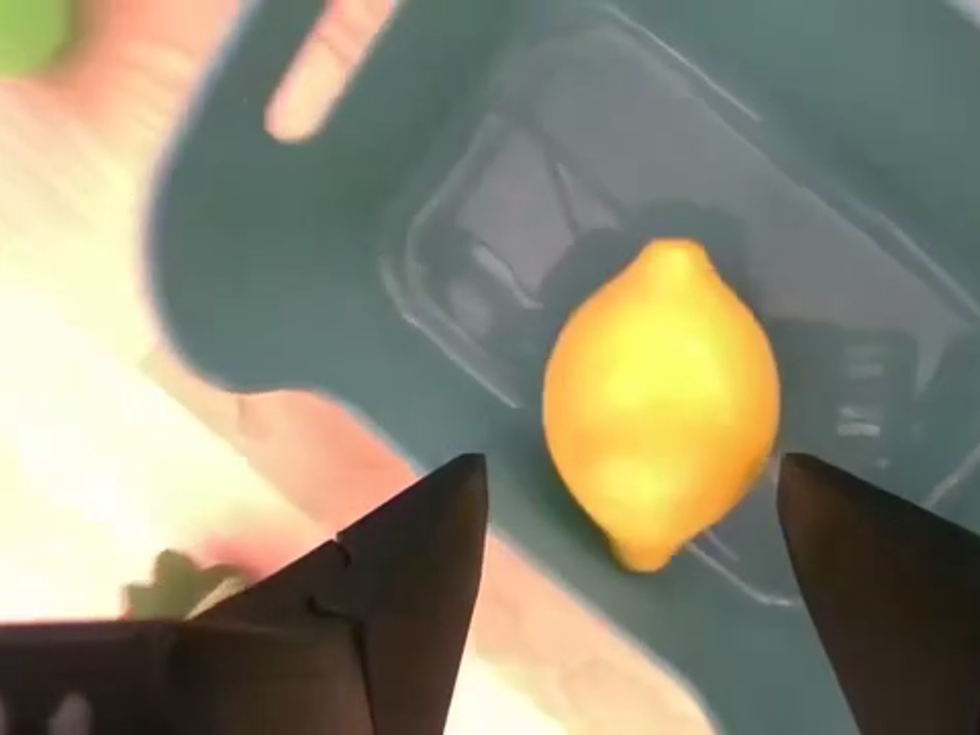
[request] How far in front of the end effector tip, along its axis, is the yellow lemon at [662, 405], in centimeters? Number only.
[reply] 1.2
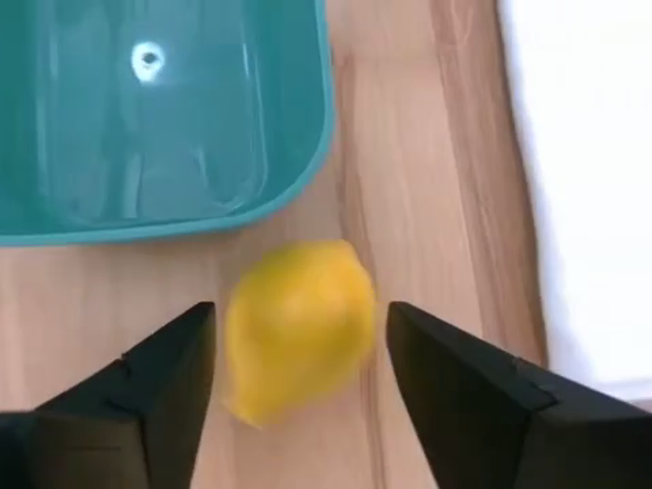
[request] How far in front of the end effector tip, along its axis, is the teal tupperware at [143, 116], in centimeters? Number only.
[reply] 7.0
